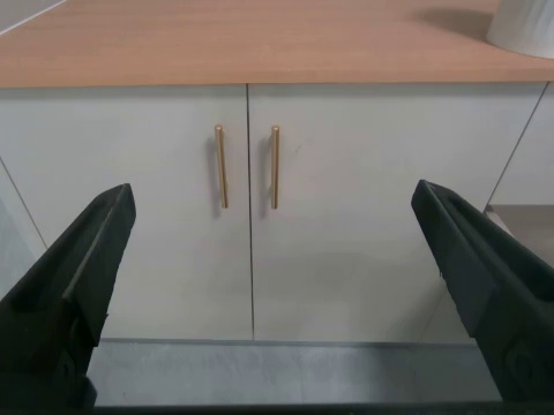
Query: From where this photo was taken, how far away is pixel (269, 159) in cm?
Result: 57 centimeters
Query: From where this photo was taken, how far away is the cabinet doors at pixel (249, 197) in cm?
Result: 62 centimeters
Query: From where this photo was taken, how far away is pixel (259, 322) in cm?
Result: 86 centimeters
